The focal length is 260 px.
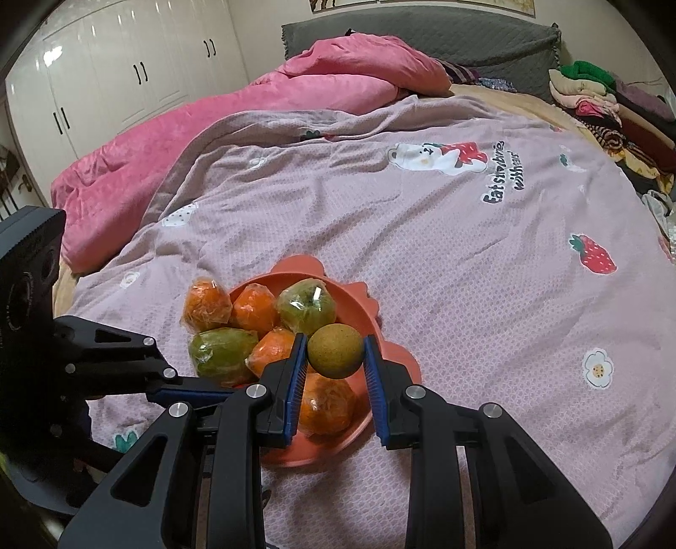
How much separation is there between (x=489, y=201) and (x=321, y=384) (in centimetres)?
26.5

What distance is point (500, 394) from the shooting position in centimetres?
12.4

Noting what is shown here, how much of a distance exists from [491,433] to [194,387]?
0.133m

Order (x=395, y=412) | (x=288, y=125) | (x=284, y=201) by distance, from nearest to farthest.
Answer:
1. (x=395, y=412)
2. (x=284, y=201)
3. (x=288, y=125)

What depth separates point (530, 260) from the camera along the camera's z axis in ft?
0.608

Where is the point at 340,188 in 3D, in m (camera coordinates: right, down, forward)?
(0.007, -0.107, 0.295)

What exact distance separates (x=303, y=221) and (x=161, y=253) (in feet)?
0.703

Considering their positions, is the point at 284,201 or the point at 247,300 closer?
the point at 247,300

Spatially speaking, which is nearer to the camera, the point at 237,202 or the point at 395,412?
the point at 395,412

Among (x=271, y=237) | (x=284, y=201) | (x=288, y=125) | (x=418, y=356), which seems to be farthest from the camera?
(x=288, y=125)

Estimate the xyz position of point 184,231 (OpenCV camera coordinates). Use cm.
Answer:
(-19.9, -6.3, 30.0)

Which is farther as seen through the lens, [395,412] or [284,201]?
[284,201]

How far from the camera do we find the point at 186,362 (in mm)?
183

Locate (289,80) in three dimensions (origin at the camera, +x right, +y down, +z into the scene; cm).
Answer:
(-10.1, -44.3, 44.8)

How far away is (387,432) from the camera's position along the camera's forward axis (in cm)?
6.6

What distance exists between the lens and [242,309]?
0.590ft

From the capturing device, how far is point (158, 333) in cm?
20.3

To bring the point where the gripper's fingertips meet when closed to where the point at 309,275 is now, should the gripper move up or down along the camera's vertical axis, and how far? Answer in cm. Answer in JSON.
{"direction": "up", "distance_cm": 3.8}

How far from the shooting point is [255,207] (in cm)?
29.6

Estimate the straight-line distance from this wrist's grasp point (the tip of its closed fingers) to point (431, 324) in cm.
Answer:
8.0

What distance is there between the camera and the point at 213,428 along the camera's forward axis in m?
0.064

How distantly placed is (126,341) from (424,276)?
0.218m

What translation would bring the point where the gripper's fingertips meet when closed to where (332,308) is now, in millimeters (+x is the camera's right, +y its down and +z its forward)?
(-3, -17, 39)

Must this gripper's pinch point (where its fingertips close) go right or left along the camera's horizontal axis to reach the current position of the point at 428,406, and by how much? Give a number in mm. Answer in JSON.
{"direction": "right", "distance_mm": 28}

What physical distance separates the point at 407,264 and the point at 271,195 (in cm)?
18.3

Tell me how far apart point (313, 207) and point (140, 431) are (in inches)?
10.87

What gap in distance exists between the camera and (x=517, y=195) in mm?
252
